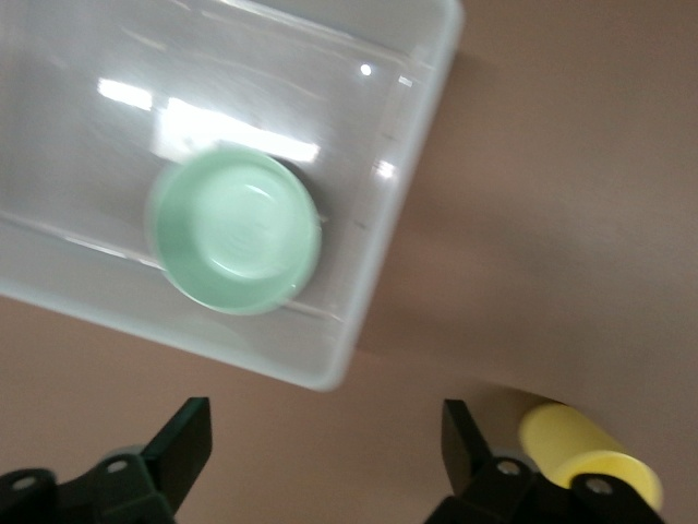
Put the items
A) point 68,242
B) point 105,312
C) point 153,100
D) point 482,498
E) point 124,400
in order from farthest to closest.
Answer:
point 124,400, point 68,242, point 153,100, point 105,312, point 482,498

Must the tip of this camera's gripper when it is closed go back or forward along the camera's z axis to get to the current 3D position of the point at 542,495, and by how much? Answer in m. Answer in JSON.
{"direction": "back", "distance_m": 0.063}

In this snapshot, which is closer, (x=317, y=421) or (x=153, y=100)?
(x=153, y=100)

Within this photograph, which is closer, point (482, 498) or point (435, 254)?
point (482, 498)

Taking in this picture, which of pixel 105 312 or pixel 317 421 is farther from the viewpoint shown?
pixel 317 421

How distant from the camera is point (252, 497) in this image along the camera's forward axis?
1.331 feet

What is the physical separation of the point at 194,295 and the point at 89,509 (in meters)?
0.235

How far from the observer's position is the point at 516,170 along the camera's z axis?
1.090 feet

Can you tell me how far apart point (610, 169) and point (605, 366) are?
0.170 m

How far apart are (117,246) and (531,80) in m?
0.357

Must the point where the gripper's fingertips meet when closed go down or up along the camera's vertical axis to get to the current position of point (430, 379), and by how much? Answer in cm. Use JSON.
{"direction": "down", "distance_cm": 3.7}

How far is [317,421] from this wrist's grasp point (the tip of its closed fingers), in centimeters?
23.6

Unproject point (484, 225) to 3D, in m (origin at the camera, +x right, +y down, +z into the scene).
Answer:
(0.107, -0.033, 0.342)

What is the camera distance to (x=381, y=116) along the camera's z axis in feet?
1.063

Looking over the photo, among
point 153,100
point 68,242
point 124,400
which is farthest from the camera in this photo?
point 124,400

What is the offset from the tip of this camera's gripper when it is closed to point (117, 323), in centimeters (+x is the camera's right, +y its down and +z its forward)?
(-13.7, -2.7, 9.9)

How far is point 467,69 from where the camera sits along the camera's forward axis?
0.316 meters

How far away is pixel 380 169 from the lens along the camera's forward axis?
33.2 cm

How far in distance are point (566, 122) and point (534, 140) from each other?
1.05 inches

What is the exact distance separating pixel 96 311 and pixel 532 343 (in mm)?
336

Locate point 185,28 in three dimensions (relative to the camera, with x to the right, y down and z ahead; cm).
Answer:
(-12.4, -17.7, 31.3)

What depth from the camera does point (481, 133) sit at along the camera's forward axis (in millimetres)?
326

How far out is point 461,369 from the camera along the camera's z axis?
1.220ft

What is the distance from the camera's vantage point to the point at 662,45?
310mm

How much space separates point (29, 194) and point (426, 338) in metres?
0.351

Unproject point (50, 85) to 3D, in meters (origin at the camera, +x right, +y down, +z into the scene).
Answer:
(-0.233, -0.140, 0.324)

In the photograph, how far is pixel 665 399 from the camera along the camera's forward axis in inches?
14.80
